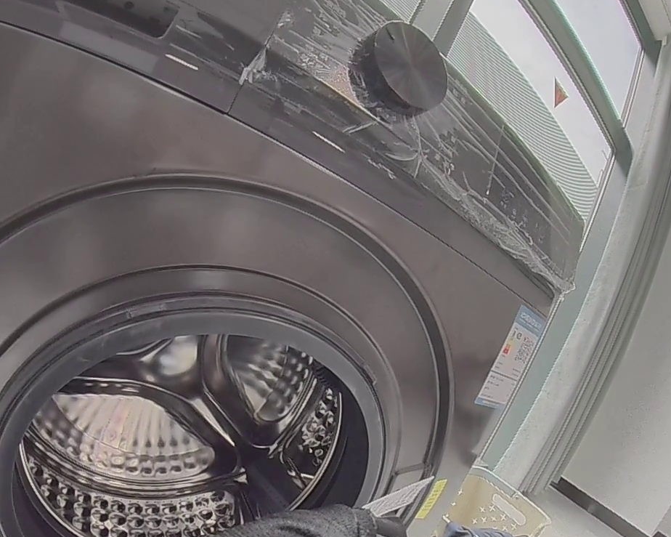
The surface at (383, 50) has a depth from the camera of 21 centimetres.
The surface at (575, 373) is at a depth of 160 centimetres.
The distance of the surface at (410, 423) from the surface at (616, 171) is about 226 centimetres.
Relative to the camera, the surface at (616, 171) is deeper than the surface at (519, 49) by 47 centimetres.
The picture puts the surface at (393, 397) at a depth of 31 centimetres.
In camera coordinates, the surface at (410, 423) has a depth of 32 centimetres.
The estimated depth of the surface at (485, 166) from the camera is 28 centimetres.
